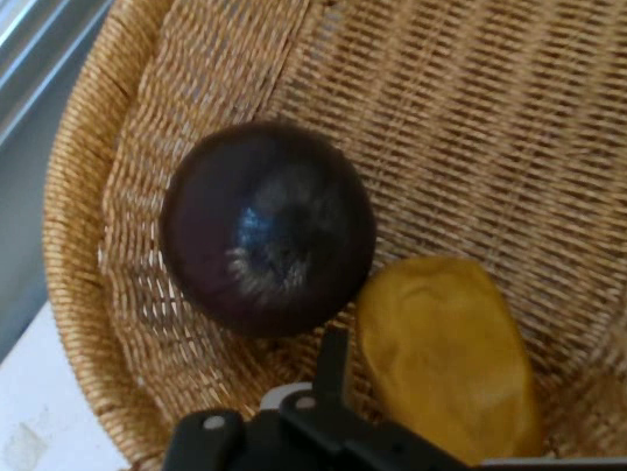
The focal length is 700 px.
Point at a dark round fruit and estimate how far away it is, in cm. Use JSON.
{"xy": [268, 223], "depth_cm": 24.0}
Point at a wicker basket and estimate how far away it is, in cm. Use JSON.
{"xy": [534, 106], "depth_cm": 30.5}
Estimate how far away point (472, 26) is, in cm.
31.8
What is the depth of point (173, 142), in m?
0.30
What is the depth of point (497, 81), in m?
0.31
